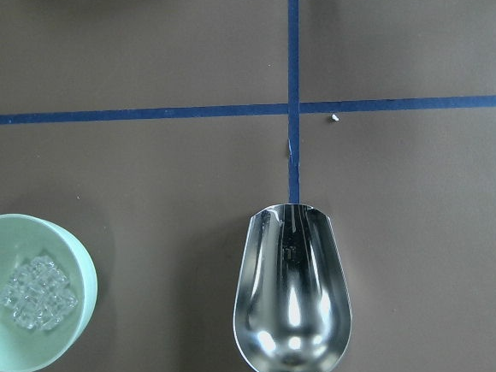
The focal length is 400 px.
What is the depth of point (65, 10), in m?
0.397
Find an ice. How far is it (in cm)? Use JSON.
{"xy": [38, 297], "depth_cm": 38.2}
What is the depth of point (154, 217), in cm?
38.2
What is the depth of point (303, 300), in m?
0.342
